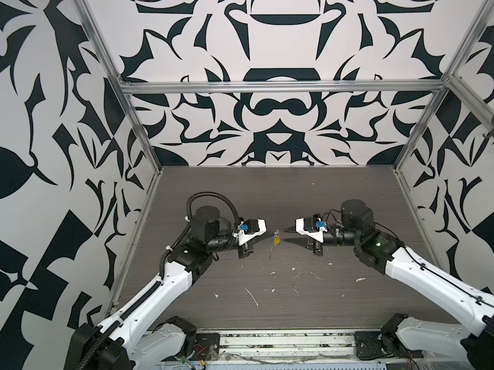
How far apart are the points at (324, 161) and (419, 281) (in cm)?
84.1
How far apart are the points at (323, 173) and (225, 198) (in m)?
0.808
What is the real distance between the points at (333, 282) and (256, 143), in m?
0.671
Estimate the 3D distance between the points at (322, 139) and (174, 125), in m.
0.659
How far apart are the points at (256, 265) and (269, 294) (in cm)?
10.9
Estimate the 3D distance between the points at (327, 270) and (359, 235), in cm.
38.3
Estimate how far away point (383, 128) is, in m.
1.123
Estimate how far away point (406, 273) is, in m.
0.513
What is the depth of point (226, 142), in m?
1.156
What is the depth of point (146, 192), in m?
1.188
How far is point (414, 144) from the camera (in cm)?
114.3
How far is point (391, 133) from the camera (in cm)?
113.8
